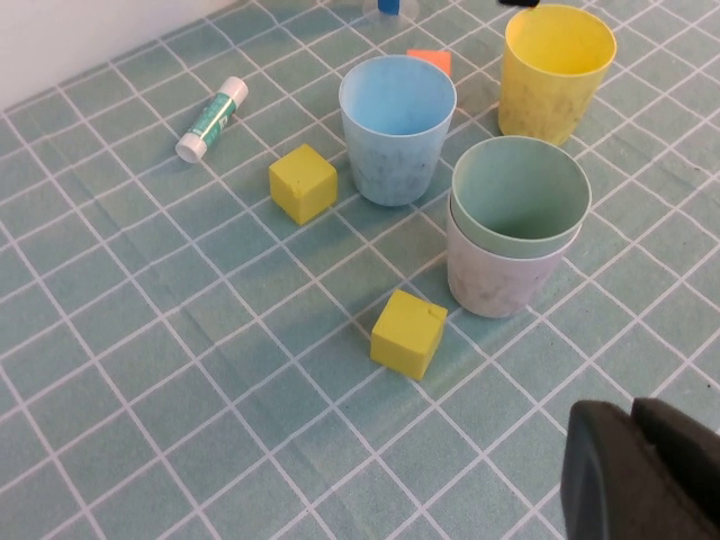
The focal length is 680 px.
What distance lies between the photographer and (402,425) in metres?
0.409

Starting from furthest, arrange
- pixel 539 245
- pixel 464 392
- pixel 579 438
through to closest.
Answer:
pixel 464 392, pixel 539 245, pixel 579 438

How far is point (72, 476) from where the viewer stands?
392 mm

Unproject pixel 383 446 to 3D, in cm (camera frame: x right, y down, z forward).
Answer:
(1.2, 10.0, 40.2)

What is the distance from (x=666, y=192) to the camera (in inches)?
20.21

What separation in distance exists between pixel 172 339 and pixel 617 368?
0.925ft

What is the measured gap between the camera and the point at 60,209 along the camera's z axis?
0.500 metres

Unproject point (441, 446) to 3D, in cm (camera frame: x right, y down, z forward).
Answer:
(4.7, 10.0, 40.2)

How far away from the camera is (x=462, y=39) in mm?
613

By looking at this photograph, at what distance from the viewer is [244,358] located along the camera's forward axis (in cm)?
43.3

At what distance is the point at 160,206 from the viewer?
0.502 metres

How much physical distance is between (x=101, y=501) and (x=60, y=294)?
0.148 m

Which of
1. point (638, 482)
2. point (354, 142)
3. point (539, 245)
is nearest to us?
point (638, 482)

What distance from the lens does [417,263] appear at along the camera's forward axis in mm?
474

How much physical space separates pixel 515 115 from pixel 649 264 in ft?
0.475

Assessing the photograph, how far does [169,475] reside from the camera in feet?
1.287

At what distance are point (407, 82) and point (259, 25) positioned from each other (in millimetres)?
212

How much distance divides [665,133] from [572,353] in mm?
227

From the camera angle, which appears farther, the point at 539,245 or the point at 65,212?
the point at 65,212

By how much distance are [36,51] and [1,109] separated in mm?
56

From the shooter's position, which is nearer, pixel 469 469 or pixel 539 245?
pixel 539 245

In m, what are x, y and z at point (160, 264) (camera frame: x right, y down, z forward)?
(-0.139, -0.008, 0.473)
